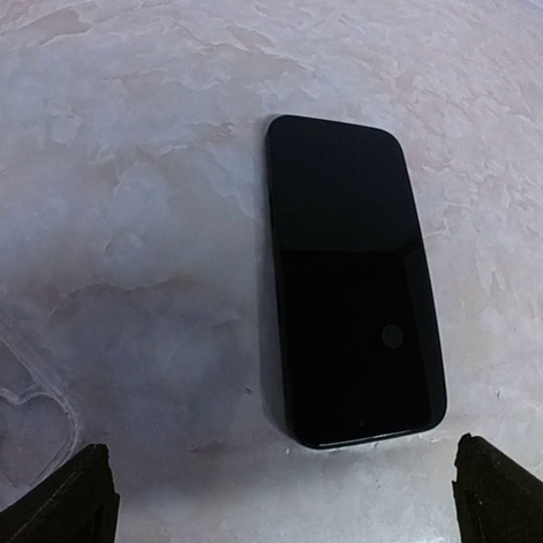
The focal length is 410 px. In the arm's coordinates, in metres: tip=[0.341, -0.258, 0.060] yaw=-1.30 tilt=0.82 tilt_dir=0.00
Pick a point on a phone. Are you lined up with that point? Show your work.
Phone: pixel (361, 349)
Where the gripper would land, going straight down: (244, 446)
Error right in the picture ≈ 0.048 m
Error up in the picture ≈ 0.038 m
Picture right, in the arm's axes = (cos(yaw), sin(yaw)) = (cos(-1.30), sin(-1.30)) = (0.267, -0.964)
Picture up, in the arm's axes = (-sin(yaw), cos(yaw)) = (0.964, 0.267)
Move = error right · picture right + error up · picture up = 0.048 · (0.267, -0.964) + 0.038 · (0.964, 0.267) = (0.049, -0.036) m
Target = tip + move = (0.341, -0.258) + (0.049, -0.036) = (0.390, -0.294) m
Distance to move = √(0.049² + (-0.036)²) = 0.061 m
Lined up (within 0.02 m)? 0.061 ≥ 0.02, so no
